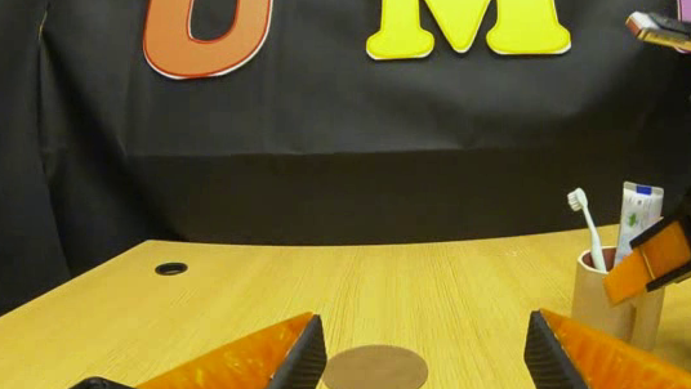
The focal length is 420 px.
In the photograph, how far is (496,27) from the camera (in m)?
0.581

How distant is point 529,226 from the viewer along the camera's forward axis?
647 mm

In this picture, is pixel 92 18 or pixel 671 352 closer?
pixel 671 352

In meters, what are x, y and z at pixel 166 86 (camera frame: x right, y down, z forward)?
(-0.314, -0.195, 0.640)

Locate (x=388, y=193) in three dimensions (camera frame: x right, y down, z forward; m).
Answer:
(0.068, -0.001, 0.650)

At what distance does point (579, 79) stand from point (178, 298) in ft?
2.309

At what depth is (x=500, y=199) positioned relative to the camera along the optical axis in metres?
0.638

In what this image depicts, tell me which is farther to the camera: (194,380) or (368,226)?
(368,226)

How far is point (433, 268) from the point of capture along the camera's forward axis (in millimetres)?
549

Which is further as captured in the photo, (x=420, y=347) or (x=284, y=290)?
(x=284, y=290)

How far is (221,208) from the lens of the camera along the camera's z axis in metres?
0.681

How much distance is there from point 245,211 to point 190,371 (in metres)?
0.583

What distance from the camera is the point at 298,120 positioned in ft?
2.084

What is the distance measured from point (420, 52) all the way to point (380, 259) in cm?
36.8

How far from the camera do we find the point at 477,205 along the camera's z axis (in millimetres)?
645

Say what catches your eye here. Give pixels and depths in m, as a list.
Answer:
- cup (618,311): 0.265 m
- coaster (375,372): 0.323 m

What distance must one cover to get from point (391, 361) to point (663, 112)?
65.3cm

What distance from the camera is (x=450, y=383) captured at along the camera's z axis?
29.6 cm
